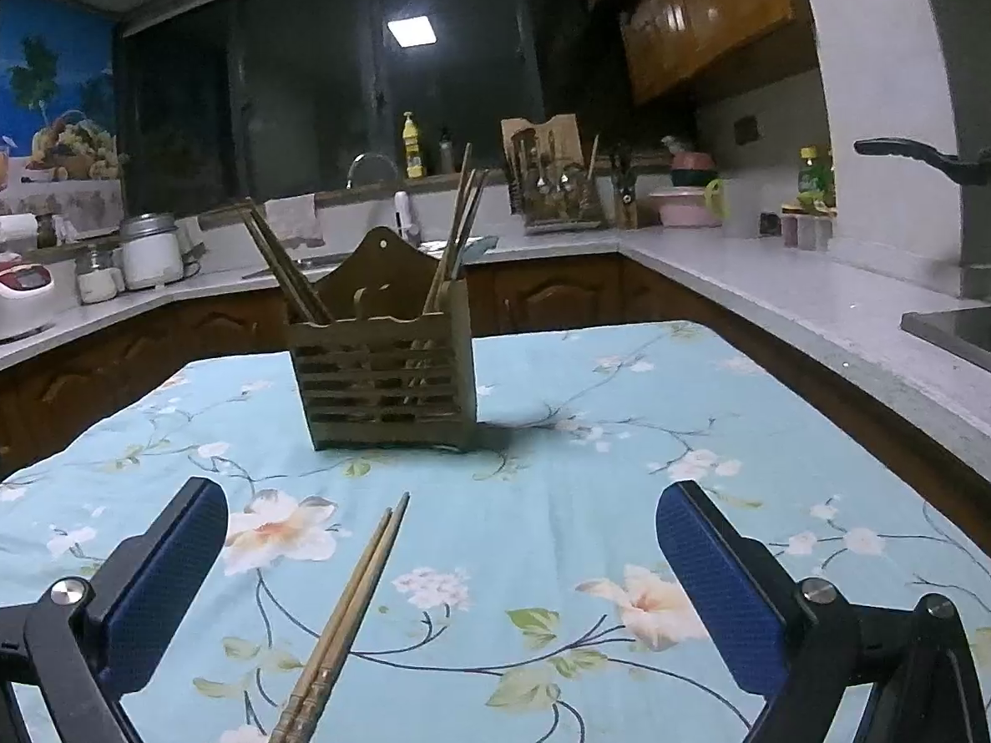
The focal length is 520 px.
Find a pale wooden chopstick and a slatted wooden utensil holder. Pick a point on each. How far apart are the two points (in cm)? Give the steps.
Pale wooden chopstick: pixel (295, 741), depth ≈ 15.8 cm
Slatted wooden utensil holder: pixel (384, 376), depth ≈ 41.5 cm
Difference in the image plane ≈ 13.6 cm
Depth difference = 41.5 − 15.8 = 25.7 cm
Distance = √(difference in the image plane² + depth difference²) = √(13.6² + 25.7²) = 29.1 cm
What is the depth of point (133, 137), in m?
2.164
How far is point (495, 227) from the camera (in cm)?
189.8
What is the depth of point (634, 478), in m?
0.333
